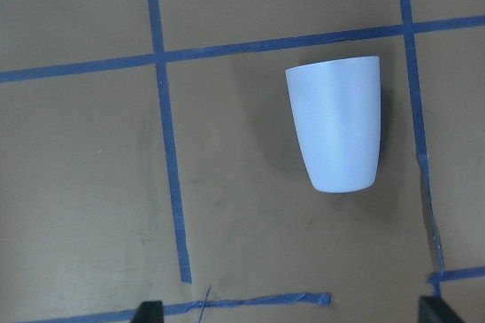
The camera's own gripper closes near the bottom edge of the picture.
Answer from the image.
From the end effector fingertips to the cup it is 19.1 cm.
